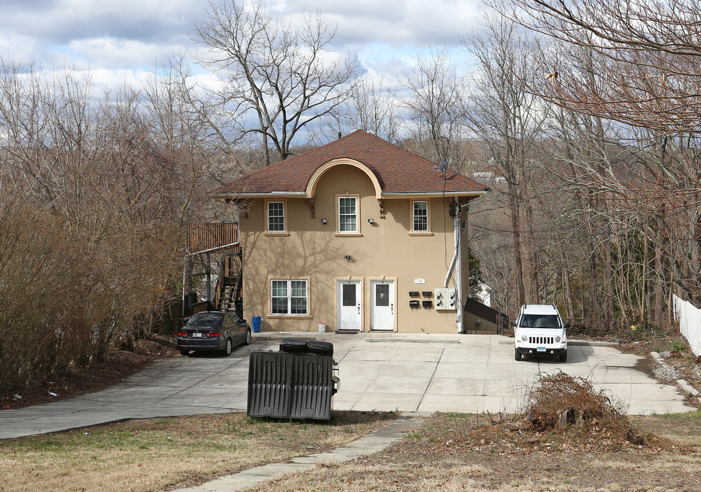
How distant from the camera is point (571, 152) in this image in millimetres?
32344

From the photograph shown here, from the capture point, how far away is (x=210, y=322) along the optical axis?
23203 mm

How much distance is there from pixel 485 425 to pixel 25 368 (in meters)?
11.1

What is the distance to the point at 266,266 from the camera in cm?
2880

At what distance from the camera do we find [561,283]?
43844mm

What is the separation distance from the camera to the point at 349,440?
39.3 ft

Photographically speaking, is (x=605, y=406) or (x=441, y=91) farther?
(x=441, y=91)

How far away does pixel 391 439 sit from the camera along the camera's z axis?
11805 mm

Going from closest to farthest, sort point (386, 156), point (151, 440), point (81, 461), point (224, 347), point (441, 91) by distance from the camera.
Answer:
point (81, 461) < point (151, 440) < point (224, 347) < point (386, 156) < point (441, 91)

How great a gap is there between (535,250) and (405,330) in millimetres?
14175

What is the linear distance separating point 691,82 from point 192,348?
56.1ft

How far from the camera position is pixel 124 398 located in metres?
16.5

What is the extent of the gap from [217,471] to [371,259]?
19.6 metres

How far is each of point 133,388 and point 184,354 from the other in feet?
18.8

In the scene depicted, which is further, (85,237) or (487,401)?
(85,237)

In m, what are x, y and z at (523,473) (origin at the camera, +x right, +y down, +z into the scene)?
(2.18, 2.87, 8.48)

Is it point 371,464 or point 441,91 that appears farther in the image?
point 441,91

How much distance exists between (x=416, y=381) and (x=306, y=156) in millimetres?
14309

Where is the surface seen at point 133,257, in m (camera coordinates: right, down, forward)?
(-6.43, 0.35, 19.91)

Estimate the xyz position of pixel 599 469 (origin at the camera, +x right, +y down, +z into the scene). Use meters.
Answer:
(3.16, 2.84, 8.54)

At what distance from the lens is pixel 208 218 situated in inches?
1325

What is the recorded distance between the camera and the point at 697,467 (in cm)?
849

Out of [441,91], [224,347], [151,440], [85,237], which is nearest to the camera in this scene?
[151,440]
